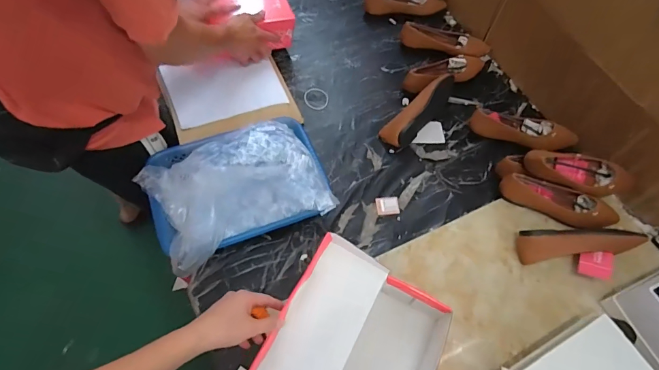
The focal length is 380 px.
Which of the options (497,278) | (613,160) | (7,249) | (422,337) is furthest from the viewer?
(7,249)

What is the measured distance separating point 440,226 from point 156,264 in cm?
68.1

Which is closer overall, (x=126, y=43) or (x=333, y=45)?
(x=126, y=43)

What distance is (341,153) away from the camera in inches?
34.54

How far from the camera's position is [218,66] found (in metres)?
0.908

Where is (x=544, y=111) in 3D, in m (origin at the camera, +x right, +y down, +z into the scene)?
(0.544, -0.187, 0.960)

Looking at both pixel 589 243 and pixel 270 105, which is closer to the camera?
pixel 589 243

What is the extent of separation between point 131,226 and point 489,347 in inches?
49.17

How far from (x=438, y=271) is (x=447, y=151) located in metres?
0.298

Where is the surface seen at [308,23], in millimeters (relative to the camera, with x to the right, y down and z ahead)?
(-62, -466, 1092)

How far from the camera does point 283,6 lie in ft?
3.057

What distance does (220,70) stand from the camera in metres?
0.908

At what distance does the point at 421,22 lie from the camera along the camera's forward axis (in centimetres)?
112.7

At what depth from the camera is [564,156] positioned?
787mm

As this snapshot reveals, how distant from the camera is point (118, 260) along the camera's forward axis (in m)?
0.868

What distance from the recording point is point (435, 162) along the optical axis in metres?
0.879

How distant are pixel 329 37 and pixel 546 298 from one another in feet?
2.726

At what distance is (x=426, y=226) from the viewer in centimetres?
80.8

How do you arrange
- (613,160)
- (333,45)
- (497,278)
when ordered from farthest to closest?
(333,45), (613,160), (497,278)

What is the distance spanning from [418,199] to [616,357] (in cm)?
43.6

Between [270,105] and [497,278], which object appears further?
[270,105]

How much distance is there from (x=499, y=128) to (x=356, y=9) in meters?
0.554

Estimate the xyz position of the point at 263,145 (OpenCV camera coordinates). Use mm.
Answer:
(-132, -78, 752)
